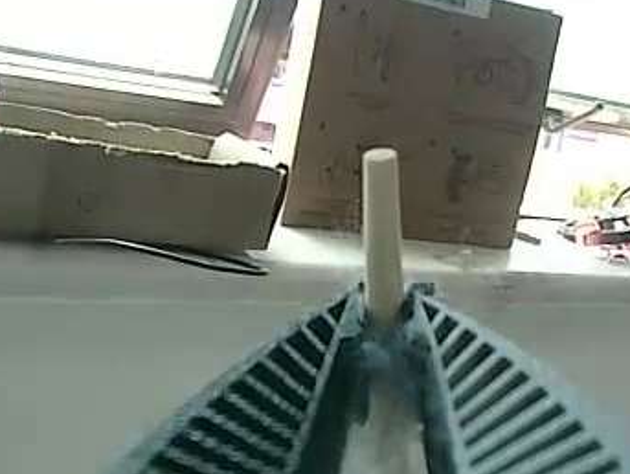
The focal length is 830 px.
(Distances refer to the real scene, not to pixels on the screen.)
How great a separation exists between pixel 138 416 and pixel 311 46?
0.844ft

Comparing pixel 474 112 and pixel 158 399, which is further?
pixel 474 112

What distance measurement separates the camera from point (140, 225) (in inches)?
18.45

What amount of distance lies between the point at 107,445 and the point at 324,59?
0.28m

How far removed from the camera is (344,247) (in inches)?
22.43

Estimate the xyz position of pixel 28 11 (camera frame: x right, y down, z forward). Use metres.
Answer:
(-0.269, -0.214, 0.816)

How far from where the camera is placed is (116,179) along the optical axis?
45.5 centimetres

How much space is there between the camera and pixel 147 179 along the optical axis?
460 millimetres

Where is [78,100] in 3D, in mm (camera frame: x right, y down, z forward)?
(-222, -130, 814)

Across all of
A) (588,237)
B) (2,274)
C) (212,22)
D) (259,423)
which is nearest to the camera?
(259,423)

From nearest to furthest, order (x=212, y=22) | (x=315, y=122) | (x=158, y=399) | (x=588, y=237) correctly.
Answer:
(x=158, y=399)
(x=315, y=122)
(x=588, y=237)
(x=212, y=22)

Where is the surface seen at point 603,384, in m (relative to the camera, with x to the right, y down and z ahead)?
(0.239, 0.124, 0.677)

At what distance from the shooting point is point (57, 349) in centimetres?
47.5

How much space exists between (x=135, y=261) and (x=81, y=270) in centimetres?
3.0

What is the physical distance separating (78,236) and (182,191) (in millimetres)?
58

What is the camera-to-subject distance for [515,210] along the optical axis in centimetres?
63.7

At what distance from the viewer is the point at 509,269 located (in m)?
0.61

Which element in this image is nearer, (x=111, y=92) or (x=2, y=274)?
(x=2, y=274)

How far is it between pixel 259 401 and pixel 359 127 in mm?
486

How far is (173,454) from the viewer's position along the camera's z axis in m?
0.10

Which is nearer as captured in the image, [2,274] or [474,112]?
[2,274]

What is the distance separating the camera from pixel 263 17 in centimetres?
81.8

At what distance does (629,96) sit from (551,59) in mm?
573
